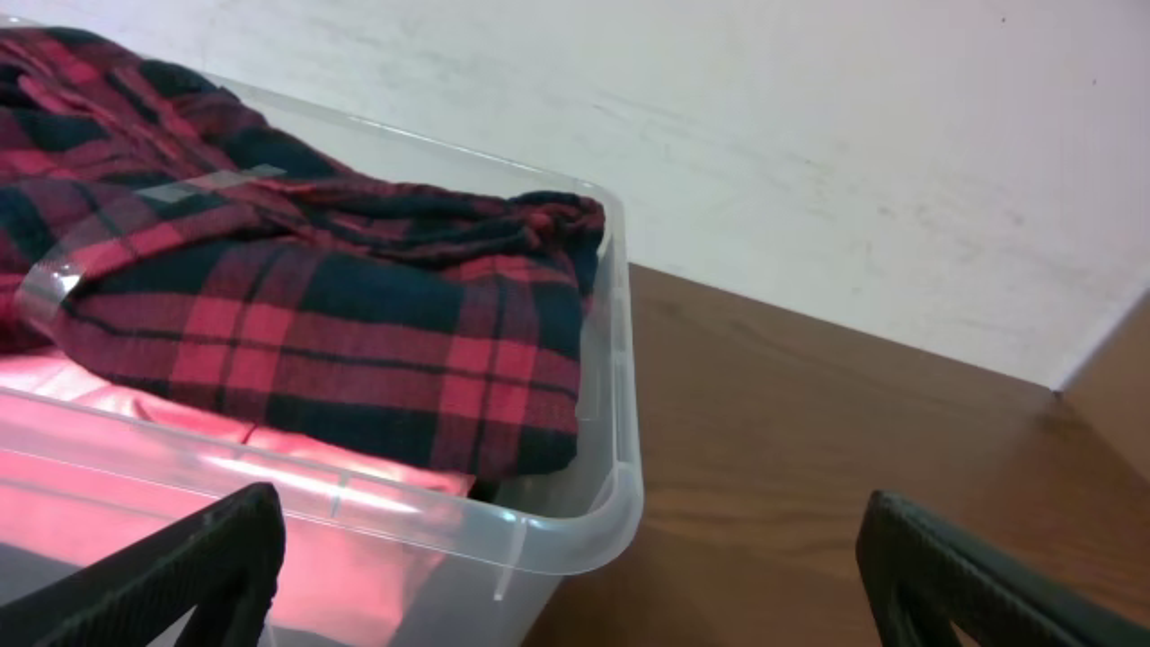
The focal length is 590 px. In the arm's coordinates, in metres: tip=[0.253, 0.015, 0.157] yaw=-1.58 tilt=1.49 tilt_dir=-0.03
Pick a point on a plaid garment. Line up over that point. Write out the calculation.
Plaid garment: pixel (333, 304)
Spot straight below the gripper: below the image
Offset right in the image ≈ -0.073 m
Offset up in the image ≈ 0.101 m
Image right, in the arm's axes = (cos(yaw), sin(yaw)) = (cos(-1.58), sin(-1.58)) = (-0.009, -1.000)
Image up, in the arm's axes = (-sin(yaw), cos(yaw)) = (1.000, -0.009)
Move = offset right · image right + offset up · image up = -0.073 · (-0.009, -1.000) + 0.101 · (1.000, -0.009) = (0.102, 0.072) m
Target = tip + move = (0.253, 0.015) + (0.102, 0.072) = (0.355, 0.087) m
Distance to move = √(0.102² + 0.072²) = 0.125 m
Lined up before the move (within 0.02 m)? 0.125 ≥ 0.02, so no
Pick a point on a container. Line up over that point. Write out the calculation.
Container: pixel (473, 592)
Spot straight below the gripper: below the image
Offset right in the image ≈ -0.010 m
Offset up in the image ≈ 0.049 m
Image right, in the arm's axes = (cos(yaw), sin(yaw)) = (cos(-1.58), sin(-1.58)) = (-0.009, -1.000)
Image up, in the arm's axes = (-sin(yaw), cos(yaw)) = (1.000, -0.009)
Move = offset right · image right + offset up · image up = -0.010 · (-0.009, -1.000) + 0.049 · (1.000, -0.009) = (0.049, 0.010) m
Target = tip + move = (0.253, 0.015) + (0.049, 0.010) = (0.302, 0.025) m
Distance to move = √(0.049² + 0.010²) = 0.050 m
Lined up before the move (within 0.02 m)? 0.050 ≥ 0.02, so no
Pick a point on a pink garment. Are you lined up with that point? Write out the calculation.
Pink garment: pixel (78, 511)
Spot straight below the gripper: below the image
Offset right in the image ≈ -0.132 m
Offset up in the image ≈ 0.058 m
Image right, in the arm's axes = (cos(yaw), sin(yaw)) = (cos(-1.58), sin(-1.58)) = (-0.009, -1.000)
Image up, in the arm's axes = (-sin(yaw), cos(yaw)) = (1.000, -0.009)
Move = offset right · image right + offset up · image up = -0.132 · (-0.009, -1.000) + 0.058 · (1.000, -0.009) = (0.059, 0.131) m
Target = tip + move = (0.253, 0.015) + (0.059, 0.131) = (0.312, 0.146) m
Distance to move = √(0.059² + 0.131²) = 0.144 m
Lined up (within 0.02 m)? 0.144 ≥ 0.02, so no
